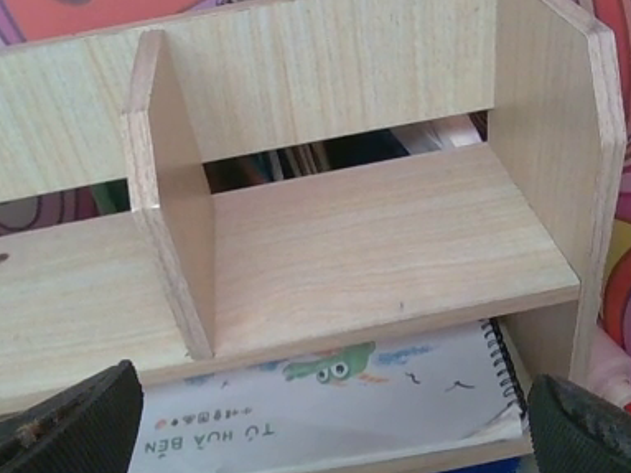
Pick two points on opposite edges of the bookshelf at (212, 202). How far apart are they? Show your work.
Physical size ≈ 18.4 cm
Edges: (195, 14), (228, 368)
Size in pixels = √((228 - 195)² + (368 - 14)²) = 356 px
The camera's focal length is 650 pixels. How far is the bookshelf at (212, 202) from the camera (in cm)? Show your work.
Distance = focal length · physical size / size in pixels = 650 · 18.4 / 356 = 33.6 cm
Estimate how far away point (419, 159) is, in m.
0.417
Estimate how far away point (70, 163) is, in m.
0.379
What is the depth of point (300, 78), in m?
0.365
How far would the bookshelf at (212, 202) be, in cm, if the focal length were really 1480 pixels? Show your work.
Distance = focal length · physical size / size in pixels = 1480 · 18.4 / 356 = 76.5 cm
